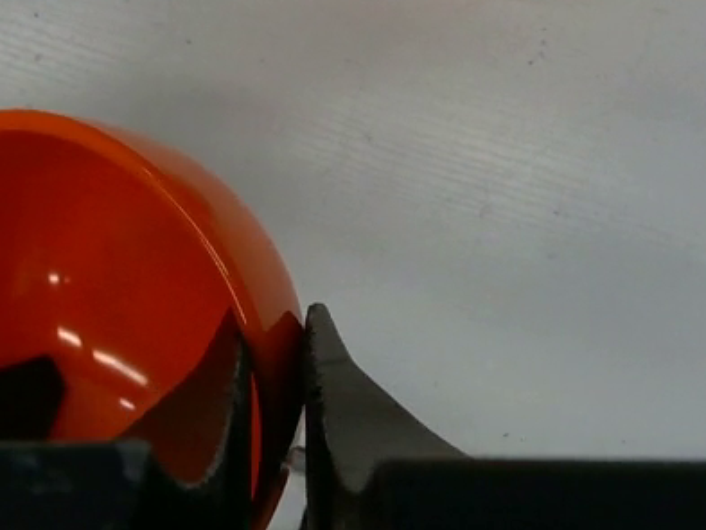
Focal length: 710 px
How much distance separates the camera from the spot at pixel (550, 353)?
37.2 centimeters
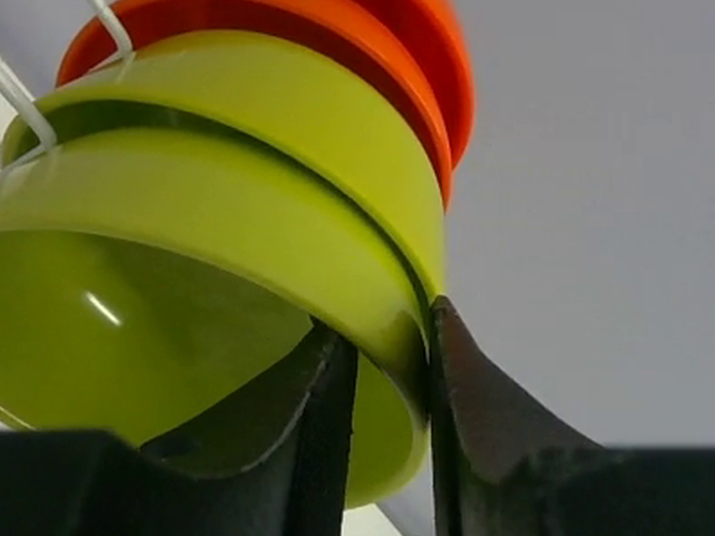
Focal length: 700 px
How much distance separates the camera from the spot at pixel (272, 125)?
13.5 centimeters
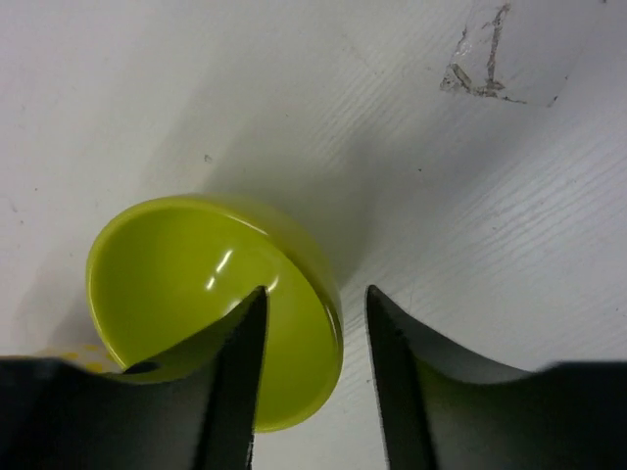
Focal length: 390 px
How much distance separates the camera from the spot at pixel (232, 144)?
18.6 centimeters
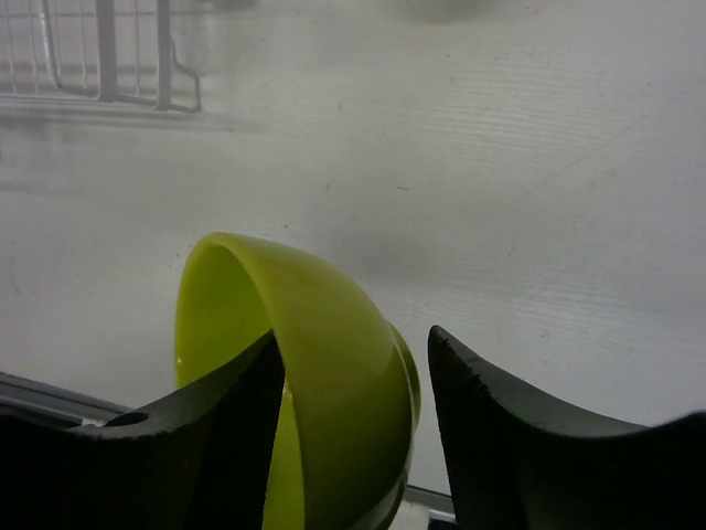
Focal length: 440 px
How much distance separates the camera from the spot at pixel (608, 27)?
28.6 centimeters
